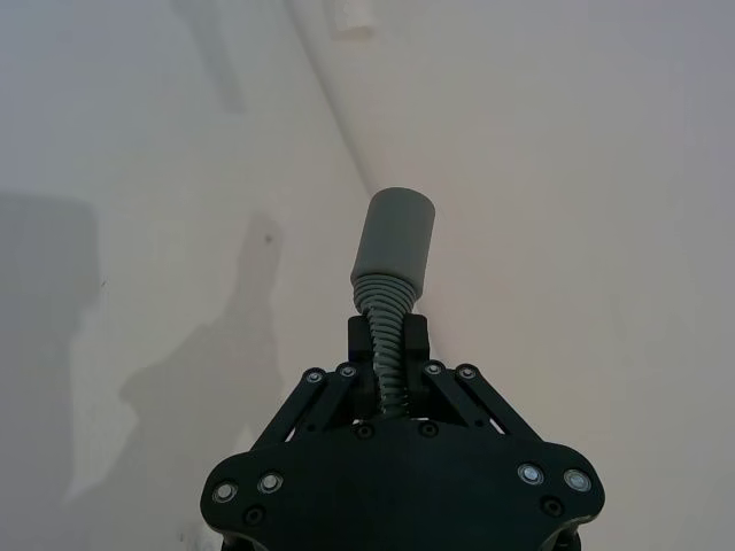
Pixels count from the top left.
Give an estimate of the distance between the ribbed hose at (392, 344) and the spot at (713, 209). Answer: 290 millimeters.
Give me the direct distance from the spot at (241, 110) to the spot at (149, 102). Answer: 63 millimeters.
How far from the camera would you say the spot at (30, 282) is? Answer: 173 millimeters.
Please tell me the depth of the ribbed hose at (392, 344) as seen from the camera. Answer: 154 millimeters.
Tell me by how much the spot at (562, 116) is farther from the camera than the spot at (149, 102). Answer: 119 millimeters.
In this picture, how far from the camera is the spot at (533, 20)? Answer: 361 millimeters.
